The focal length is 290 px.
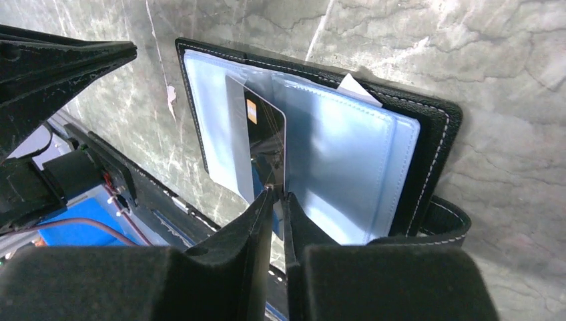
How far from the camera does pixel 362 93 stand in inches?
4.51

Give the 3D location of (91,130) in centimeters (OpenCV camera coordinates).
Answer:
(-29.2, -4.3, 42.5)

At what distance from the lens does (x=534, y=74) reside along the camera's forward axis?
83mm

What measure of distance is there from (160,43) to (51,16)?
0.703 feet

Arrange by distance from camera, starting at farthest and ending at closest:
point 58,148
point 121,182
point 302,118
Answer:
point 58,148 → point 121,182 → point 302,118

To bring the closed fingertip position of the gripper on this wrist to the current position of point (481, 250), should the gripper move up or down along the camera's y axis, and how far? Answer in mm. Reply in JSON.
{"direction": "down", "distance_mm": 19}

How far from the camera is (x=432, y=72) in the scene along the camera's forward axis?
10.0 centimetres

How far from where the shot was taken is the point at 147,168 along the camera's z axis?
0.340 meters

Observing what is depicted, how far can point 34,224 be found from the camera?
0.374 metres

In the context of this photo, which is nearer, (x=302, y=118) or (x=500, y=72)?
(x=500, y=72)

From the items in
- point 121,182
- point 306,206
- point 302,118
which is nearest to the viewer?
point 302,118

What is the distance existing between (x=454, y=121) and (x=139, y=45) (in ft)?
0.724

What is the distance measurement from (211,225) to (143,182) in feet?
0.453

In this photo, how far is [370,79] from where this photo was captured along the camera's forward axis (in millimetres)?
115

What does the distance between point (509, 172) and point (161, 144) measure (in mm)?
270

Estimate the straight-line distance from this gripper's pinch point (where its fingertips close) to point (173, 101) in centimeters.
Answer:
12.9

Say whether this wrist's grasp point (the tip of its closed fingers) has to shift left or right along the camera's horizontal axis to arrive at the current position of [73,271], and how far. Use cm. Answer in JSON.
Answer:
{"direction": "left", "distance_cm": 1.8}

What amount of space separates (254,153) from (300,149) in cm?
2.6

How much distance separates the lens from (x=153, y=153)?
0.304 meters

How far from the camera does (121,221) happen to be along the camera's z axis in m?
0.566

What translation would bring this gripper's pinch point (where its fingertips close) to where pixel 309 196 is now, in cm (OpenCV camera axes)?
(1.7, 0.1, 0.8)

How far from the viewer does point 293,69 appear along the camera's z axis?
0.133 m

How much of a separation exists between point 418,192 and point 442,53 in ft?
0.178

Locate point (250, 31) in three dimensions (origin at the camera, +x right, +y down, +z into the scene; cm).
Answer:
(-1.9, -6.3, 14.3)

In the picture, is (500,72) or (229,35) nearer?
(500,72)

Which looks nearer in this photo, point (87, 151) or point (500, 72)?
point (500, 72)

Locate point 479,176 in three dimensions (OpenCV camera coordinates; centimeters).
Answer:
(7.0, 0.6, 10.6)
